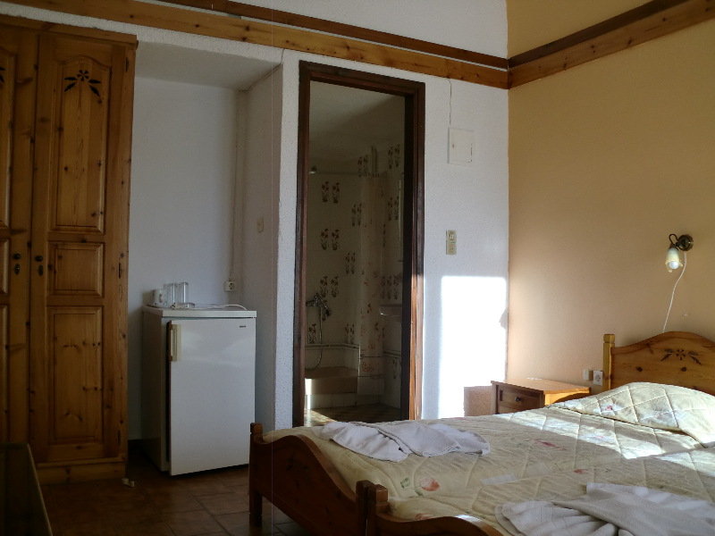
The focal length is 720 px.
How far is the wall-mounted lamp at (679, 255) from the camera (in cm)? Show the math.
Edge pixels: (682, 233), (677, 270)
Actual size ≈ 18.0 cm
Apparent size = √((682 − 677)² + (270 − 233)²) = 37 px
Depth = focal length × actual size ÷ apparent size = 720 × 18.0 ÷ 37 = 350.3 cm
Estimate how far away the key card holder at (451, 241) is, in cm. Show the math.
Edge pixels: (451, 229), (451, 255)
Actual size ≈ 16.3 cm
Apparent size = 255 − 229 = 26 px
Depth = focal length × actual size ÷ apparent size = 720 × 16.3 ÷ 26 = 451.4 cm
